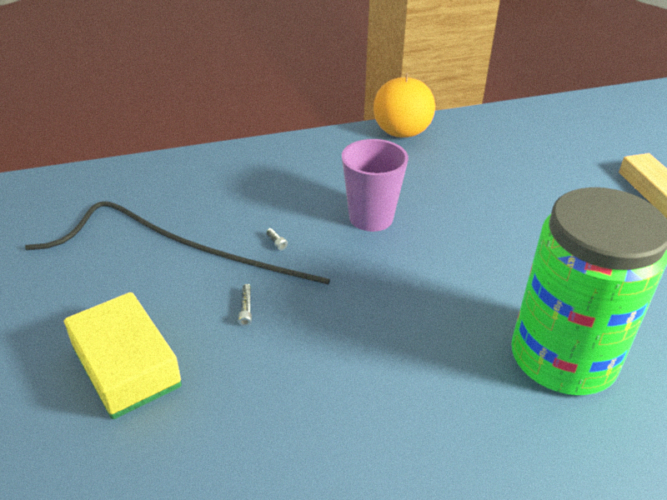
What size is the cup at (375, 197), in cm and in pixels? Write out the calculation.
Physical size ≈ 9.5 cm
Opposite edges: (375, 139), (375, 231)
Size in pixels = 231 − 139 = 92 px
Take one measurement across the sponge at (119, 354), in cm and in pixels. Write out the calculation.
Physical size ≈ 6.2 cm
Opposite edges: (86, 371), (159, 334)
Size in pixels = √((159 − 86)² + (371 − 334)²) = 82 px
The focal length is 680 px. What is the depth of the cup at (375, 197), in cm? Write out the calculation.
Depth = focal length × physical size ÷ size in pixels = 680 × 9.5 ÷ 92 = 70.2 cm
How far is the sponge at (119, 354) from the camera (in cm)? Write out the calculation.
Depth = focal length × physical size ÷ size in pixels = 680 × 6.2 ÷ 82 = 51.4 cm
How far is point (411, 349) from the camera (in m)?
0.59
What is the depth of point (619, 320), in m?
0.49
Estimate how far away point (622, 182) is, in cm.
79.0
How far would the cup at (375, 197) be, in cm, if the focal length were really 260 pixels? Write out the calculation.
Depth = focal length × physical size ÷ size in pixels = 260 × 9.5 ÷ 92 = 26.8 cm
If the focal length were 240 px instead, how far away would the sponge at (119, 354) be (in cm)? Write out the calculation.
Depth = focal length × physical size ÷ size in pixels = 240 × 6.2 ÷ 82 = 18.1 cm
